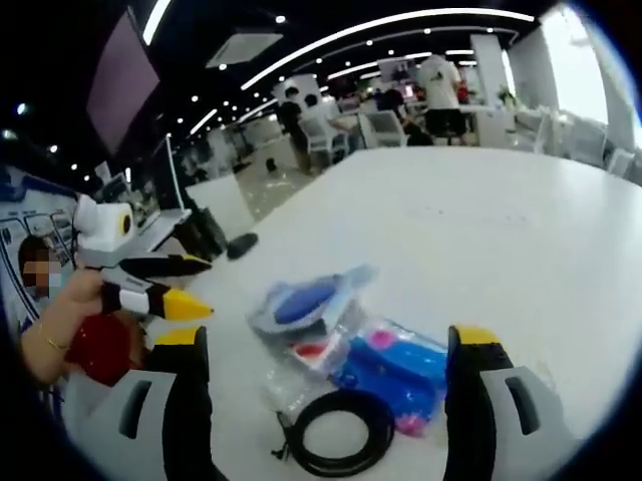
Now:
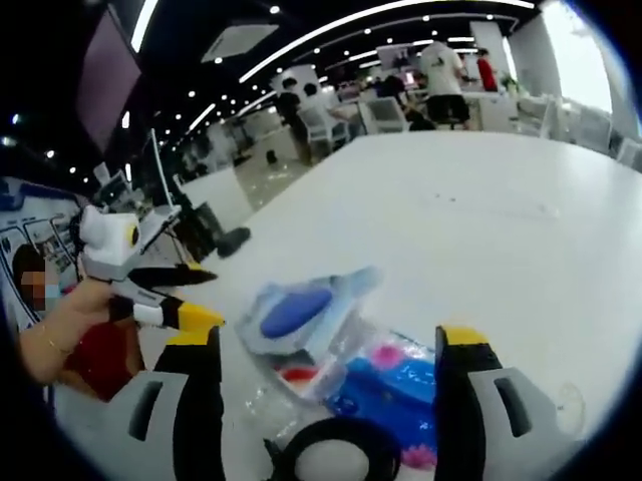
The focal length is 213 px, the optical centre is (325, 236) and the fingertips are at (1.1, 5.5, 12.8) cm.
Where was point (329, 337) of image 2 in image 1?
[333, 322]
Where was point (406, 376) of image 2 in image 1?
[396, 351]
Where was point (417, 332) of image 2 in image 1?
[408, 321]
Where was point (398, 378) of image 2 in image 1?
[389, 353]
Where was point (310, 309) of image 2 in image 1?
[316, 300]
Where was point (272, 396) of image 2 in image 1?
[282, 374]
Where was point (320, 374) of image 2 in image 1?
[325, 354]
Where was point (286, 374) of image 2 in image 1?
[297, 354]
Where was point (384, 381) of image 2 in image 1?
[378, 355]
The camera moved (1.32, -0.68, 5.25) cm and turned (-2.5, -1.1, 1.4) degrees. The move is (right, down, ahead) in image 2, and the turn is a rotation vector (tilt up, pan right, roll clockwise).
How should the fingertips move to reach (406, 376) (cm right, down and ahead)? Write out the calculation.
Match in image 1: (396, 351)
Lens distortion: too large to triangulate
Depth by eye ≈ 13.6 cm
Right of the camera ≈ 6.6 cm
Down from the camera ≈ 11.3 cm
Offset = (right, down, depth) - fingertips = (6.6, 11.3, 13.6) - (1.1, 5.5, 12.8) = (5.5, 5.8, 0.8) cm
Is that point where the fingertips would close? no
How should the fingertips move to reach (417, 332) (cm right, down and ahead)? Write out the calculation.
Match in image 1: (408, 321)
Lens distortion: too large to triangulate
Depth by eye ≈ 19.5 cm
Right of the camera ≈ 9.8 cm
Down from the camera ≈ 10.2 cm
Offset = (right, down, depth) - fingertips = (9.8, 10.2, 19.5) - (1.1, 5.5, 12.8) = (8.7, 4.7, 6.7) cm
Is that point where the fingertips would close? no
